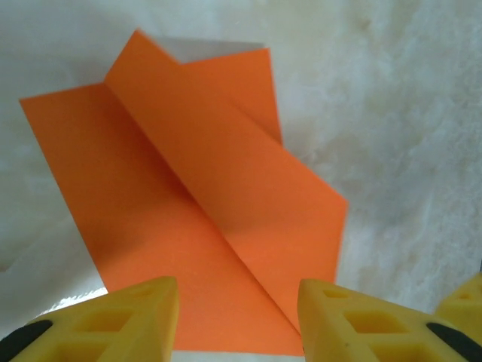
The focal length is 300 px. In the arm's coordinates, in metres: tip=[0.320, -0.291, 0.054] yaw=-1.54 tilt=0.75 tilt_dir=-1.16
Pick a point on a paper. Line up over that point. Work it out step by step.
Paper: pixel (144, 229)
Spot straight below the gripper: (180, 254)
Offset right in the image ≈ -0.014 m
Offset up in the image ≈ 0.014 m
Image right, in the arm's axes = (cos(yaw), sin(yaw)) = (cos(-1.54), sin(-1.54)) = (0.031, -1.000)
Image up, in the arm's axes = (-sin(yaw), cos(yaw)) = (1.000, 0.031)
Move = offset right · image right + offset up · image up = -0.014 · (0.031, -1.000) + 0.014 · (1.000, 0.031) = (0.014, 0.014) m
Goal = tip + move = (0.320, -0.291) + (0.014, 0.014) = (0.334, -0.277) m
Length of the move = √(0.014² + 0.014²) = 0.01980 m
Lined up before the move (within 0.02 m)? 0.01980 < 0.02, so yes
